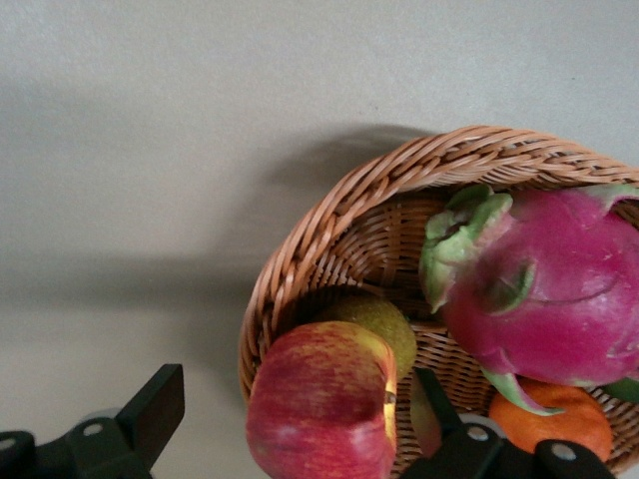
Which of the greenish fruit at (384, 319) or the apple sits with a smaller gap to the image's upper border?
The greenish fruit
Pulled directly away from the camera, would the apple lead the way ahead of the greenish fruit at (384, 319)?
No
